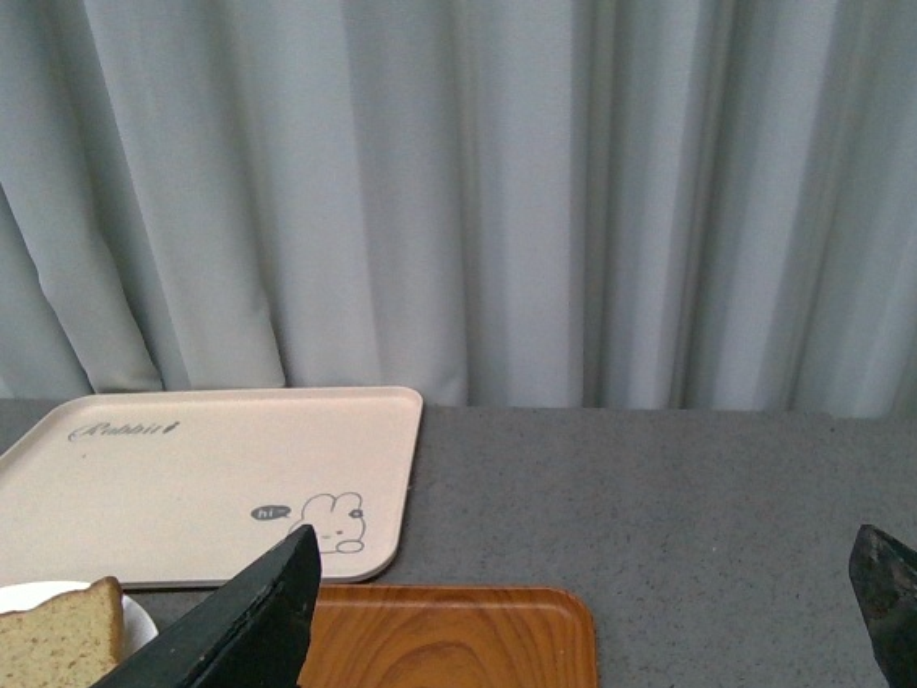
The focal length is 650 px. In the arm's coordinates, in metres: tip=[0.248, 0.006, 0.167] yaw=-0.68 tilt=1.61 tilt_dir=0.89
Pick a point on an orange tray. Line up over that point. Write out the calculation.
Orange tray: pixel (426, 680)
Going straight down, the gripper lands: below the picture
Error right in the picture ≈ -0.073 m
Error up in the picture ≈ 0.192 m
Picture right, in the arm's axes = (cos(yaw), sin(yaw)) = (cos(-0.68), sin(-0.68)) = (0.778, -0.629)
Picture up, in the arm's axes = (-sin(yaw), cos(yaw)) = (0.629, 0.778)
Move = error right × picture right + error up × picture up = -0.073 × (0.778, -0.629) + 0.192 × (0.629, 0.778) = (0.064, 0.195) m
Goal = tip + move = (0.248, 0.006) + (0.064, 0.195) = (0.312, 0.201) m
Length of the move = √(0.064² + 0.195²) = 0.205 m
Lined up already (within 0.02 m)? 0.205 ≥ 0.02, so no
